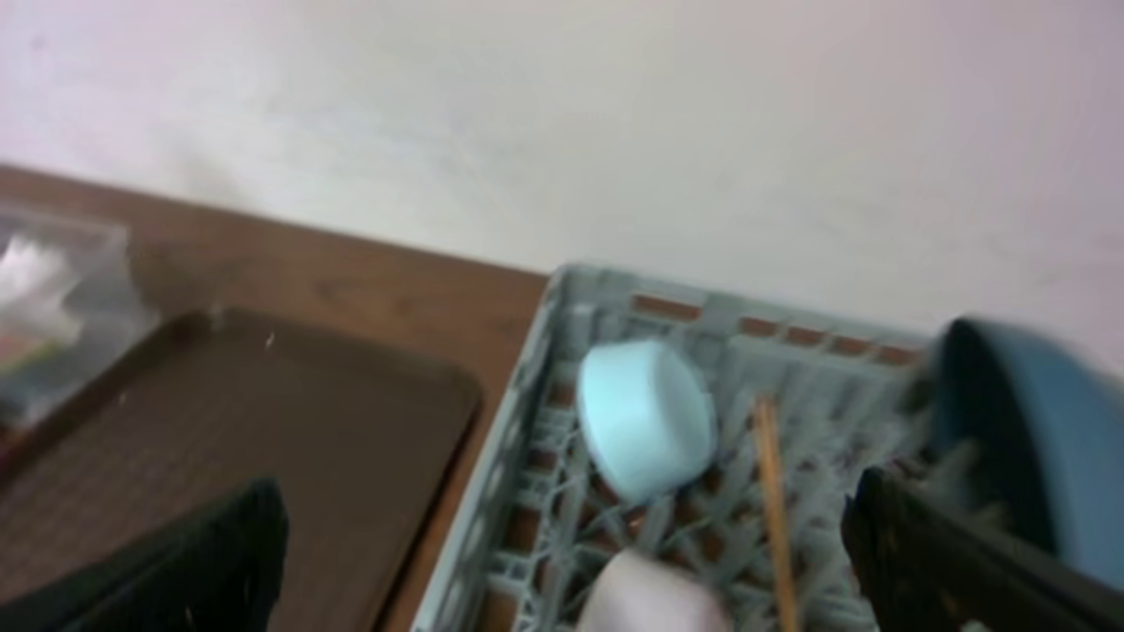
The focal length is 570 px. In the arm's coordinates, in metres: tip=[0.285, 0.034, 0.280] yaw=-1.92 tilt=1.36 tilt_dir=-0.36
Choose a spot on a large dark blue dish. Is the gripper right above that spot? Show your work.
Large dark blue dish: pixel (1024, 401)
Spot straight below the gripper: below the image
Error right in the image ≈ 0.236 m
Error up in the image ≈ 0.143 m
Image right, in the arm's axes = (cos(yaw), sin(yaw)) = (cos(-1.92), sin(-1.92)) = (-0.342, -0.940)
Image up, in the arm's axes = (-sin(yaw), cos(yaw)) = (0.940, -0.342)
Move = error right · image right + error up · image up = 0.236 · (-0.342, -0.940) + 0.143 · (0.940, -0.342) = (0.054, -0.271) m
Target = tip + move = (0.285, 0.034) + (0.054, -0.271) = (0.339, -0.237) m
Distance to move = √(0.054² + (-0.271)²) = 0.276 m
Lined up (within 0.02 m)? 0.276 ≥ 0.02, so no
